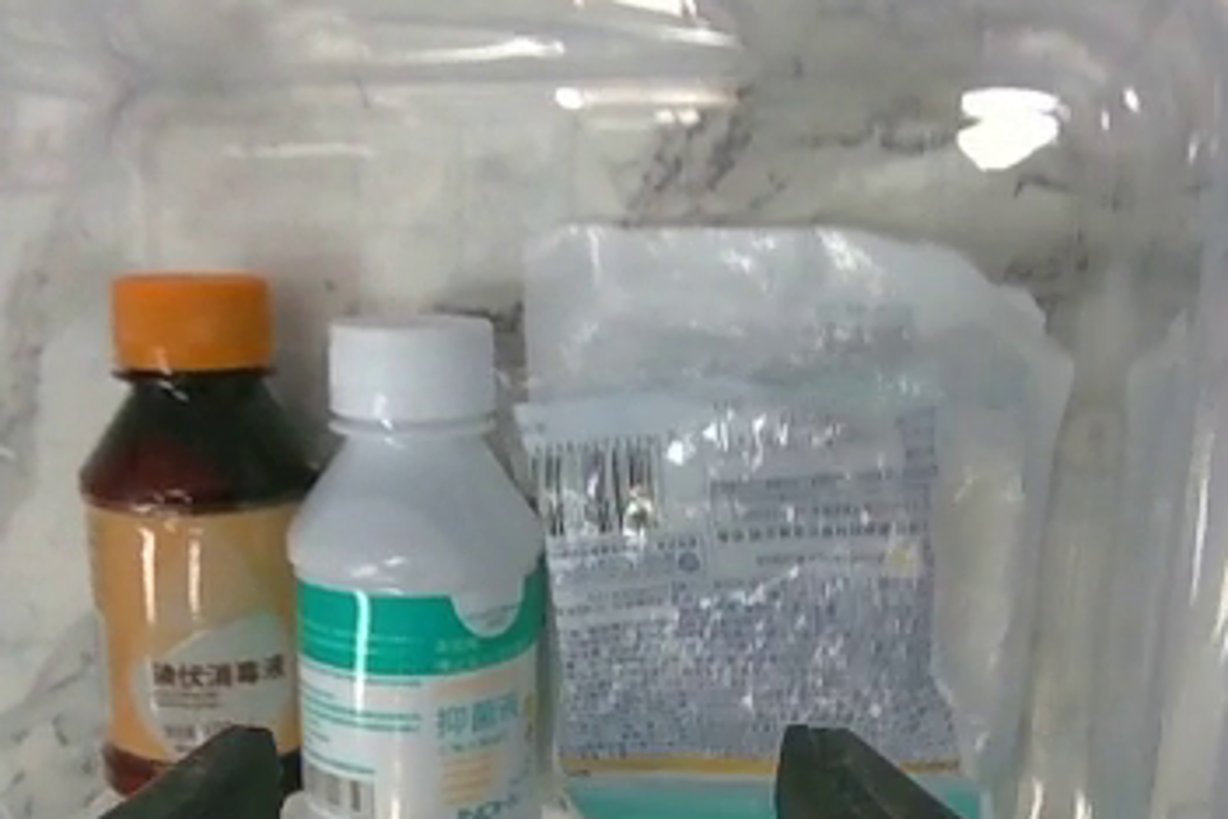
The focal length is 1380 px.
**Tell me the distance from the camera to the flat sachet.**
Roughly 0.241 metres.

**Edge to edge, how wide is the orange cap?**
Somewhere near 0.017 metres.

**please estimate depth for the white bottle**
About 0.234 metres.

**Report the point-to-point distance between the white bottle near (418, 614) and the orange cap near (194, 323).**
Close to 0.067 metres.

